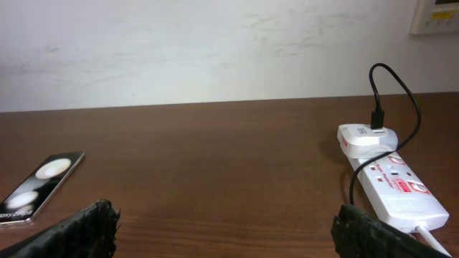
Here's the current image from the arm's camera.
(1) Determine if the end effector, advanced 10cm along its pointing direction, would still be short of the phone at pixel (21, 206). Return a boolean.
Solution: True
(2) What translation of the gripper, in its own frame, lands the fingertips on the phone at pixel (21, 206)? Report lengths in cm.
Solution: It's 30.6cm to the left, 17.7cm down and 18.9cm forward in the gripper's frame.
